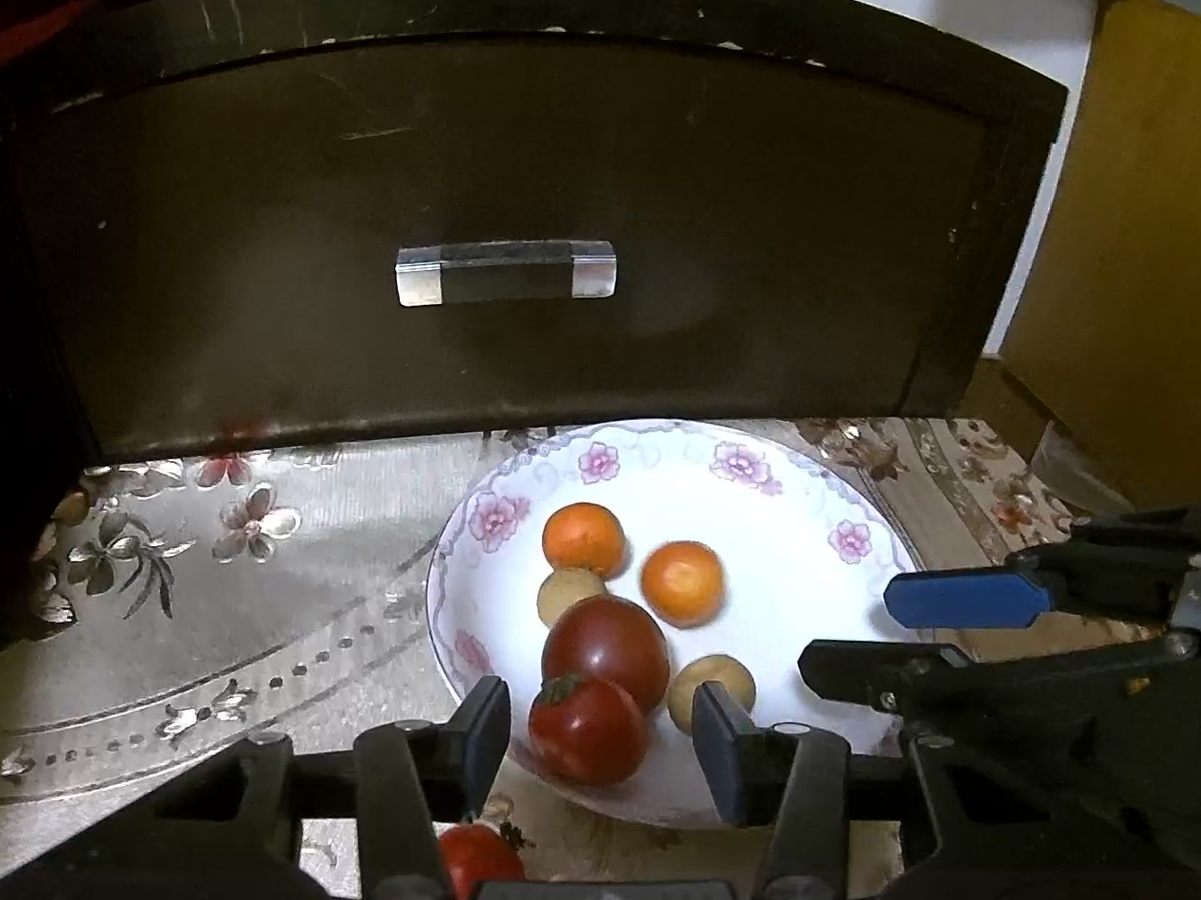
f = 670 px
Operator: Tell me the distance between the white flowered plate at <807, 550> and the tomato at <584, 724>.
[A] 14.2 cm [B] 3.0 cm [C] 8.5 cm [D] 5.1 cm
Robot: A
Operator: Of the tomato at <584, 724> and the white flowered plate, which sits deeper in the scene?
[A] the tomato [B] the white flowered plate
Robot: B
Operator: In this image, is the tomato at <584, 724> narrower than 2 cm?
[A] No [B] Yes
Robot: A
Operator: Need depth of the metal drawer handle from the camera.
[A] 24.8 cm [B] 11.4 cm [C] 2.4 cm [D] 5.2 cm
Robot: A
